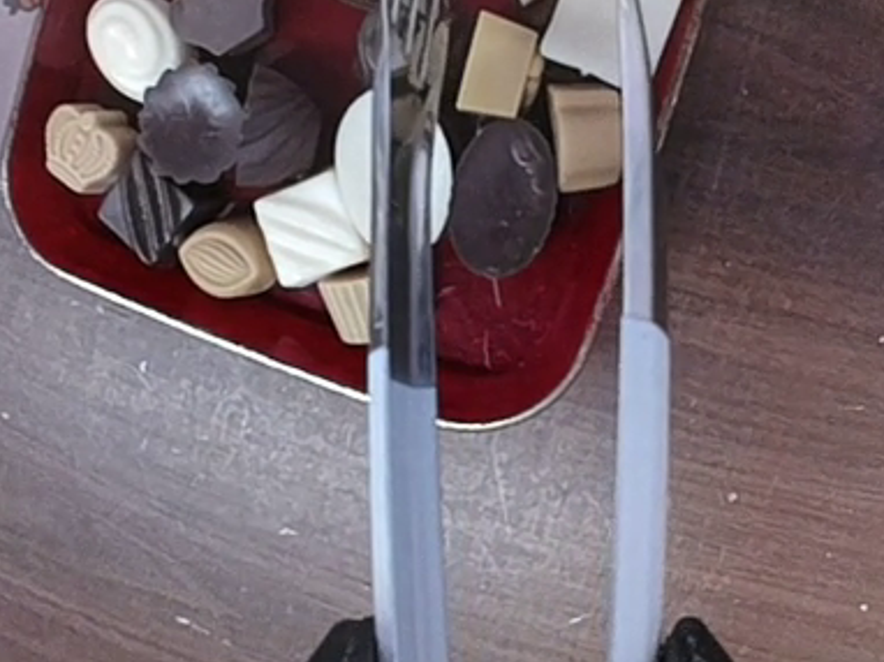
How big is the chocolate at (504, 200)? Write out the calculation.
True size ~ 3.6 cm
Edge pixels: (496, 277), (514, 120)
Size in the image = sqrt((514 - 496)**2 + (277 - 120)**2) = 158 px
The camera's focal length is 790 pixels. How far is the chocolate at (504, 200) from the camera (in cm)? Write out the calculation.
Distance from the camera = focal length * true size / size in the image = 790 * 3.6 / 158 = 18.0 cm
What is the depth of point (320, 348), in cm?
19.5
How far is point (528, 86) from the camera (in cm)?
18.1
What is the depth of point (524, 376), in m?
0.197
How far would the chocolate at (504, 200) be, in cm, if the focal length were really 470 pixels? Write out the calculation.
Distance from the camera = focal length * true size / size in the image = 470 * 3.6 / 158 = 10.7 cm
